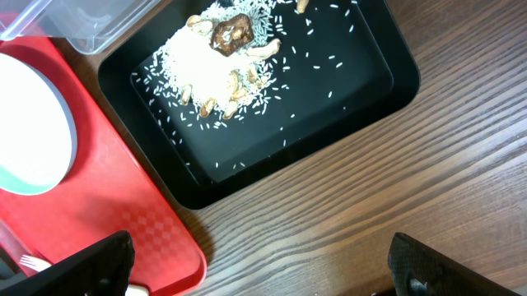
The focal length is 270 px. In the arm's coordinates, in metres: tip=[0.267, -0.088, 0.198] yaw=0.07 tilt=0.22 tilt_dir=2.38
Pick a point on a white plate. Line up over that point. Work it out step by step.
White plate: at (37, 124)
Where the gripper would land: (290, 131)
Error right in the image ≈ -0.329 m
Error up in the image ≈ -0.006 m (measured in the arm's xy plane; from this camera angle, the point appears above the landing spot)
Image right, in the arm's axes = (cos(yaw), sin(yaw)) = (cos(0.07), sin(0.07)) = (0.998, 0.070)
Image up, in the arm's axes = (-sin(yaw), cos(yaw)) = (-0.070, 0.998)
Move = error right × image right + error up × image up = -0.329 × (0.998, 0.070) + (-0.006) × (-0.070, 0.998) = (-0.328, -0.029) m
New position = tip + move = (0.267, -0.088) + (-0.328, -0.029) = (-0.061, -0.117) m
Length of the move = √((-0.328)² + (-0.029)²) = 0.329 m
Lined up before the move (within 0.02 m)? 0.329 ≥ 0.02, so no
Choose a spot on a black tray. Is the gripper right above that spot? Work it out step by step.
Black tray: at (372, 85)
Where the gripper would land: (290, 131)
Error right in the image ≈ 0.080 m
Error up in the image ≈ 0.050 m
Image right, in the arm's axes = (cos(yaw), sin(yaw)) = (cos(0.07), sin(0.07)) = (0.998, 0.070)
Image up, in the arm's axes = (-sin(yaw), cos(yaw)) = (-0.070, 0.998)
Move = error right × image right + error up × image up = 0.080 × (0.998, 0.070) + 0.050 × (-0.070, 0.998) = (0.076, 0.056) m
New position = tip + move = (0.267, -0.088) + (0.076, 0.056) = (0.343, -0.032) m
Length of the move = √(0.076² + 0.056²) = 0.094 m
Lined up (within 0.02 m)? 0.094 ≥ 0.02, so no
